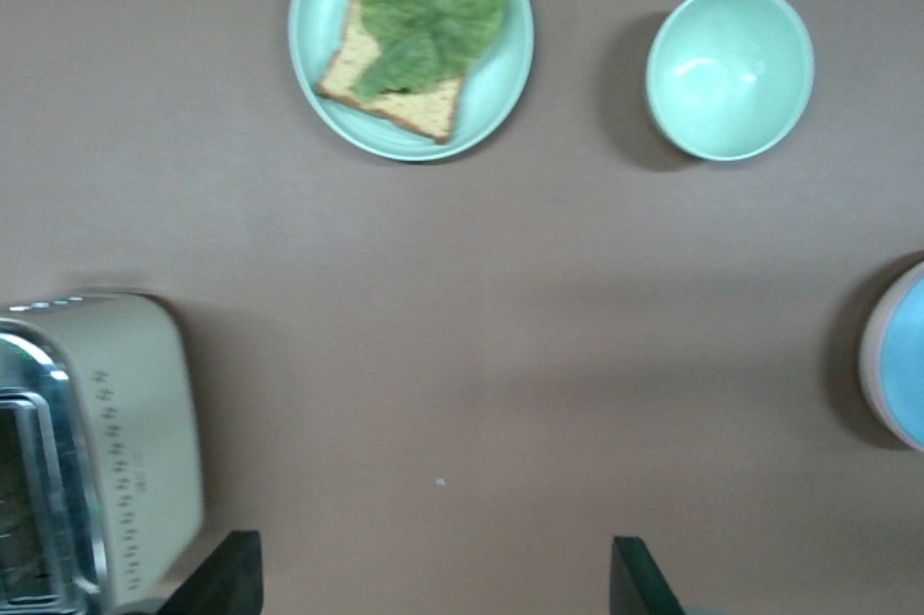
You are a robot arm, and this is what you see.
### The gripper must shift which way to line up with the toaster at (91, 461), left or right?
left

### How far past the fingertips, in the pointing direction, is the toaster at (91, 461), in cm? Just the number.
22.1

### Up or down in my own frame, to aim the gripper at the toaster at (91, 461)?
down

